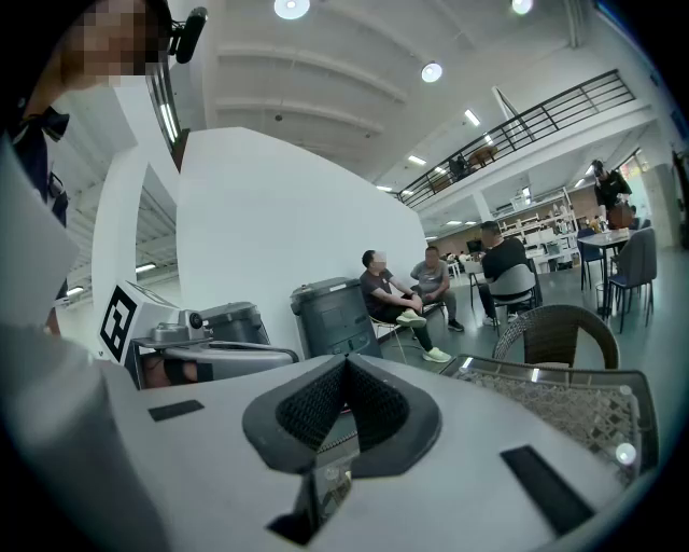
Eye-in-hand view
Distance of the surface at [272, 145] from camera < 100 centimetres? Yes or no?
No.
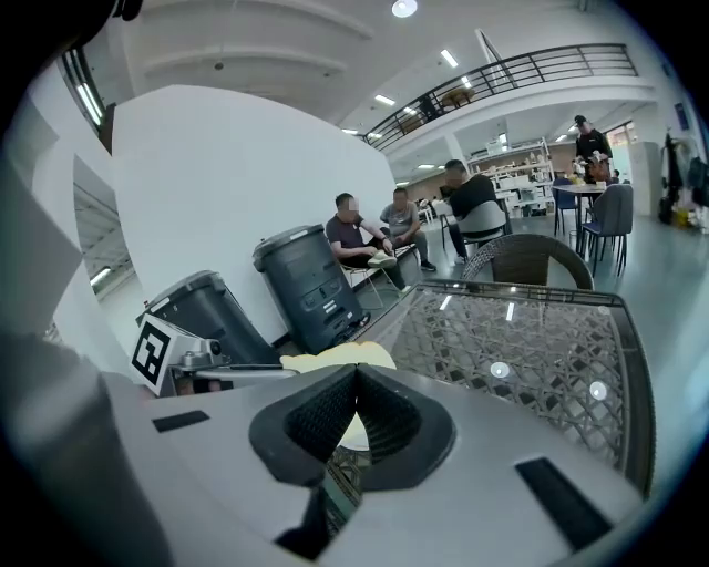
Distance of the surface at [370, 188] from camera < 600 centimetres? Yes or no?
Yes.
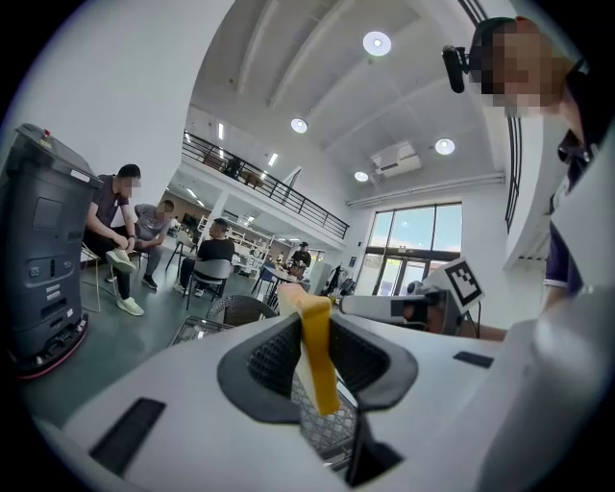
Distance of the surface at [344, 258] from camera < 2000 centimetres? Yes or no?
Yes.
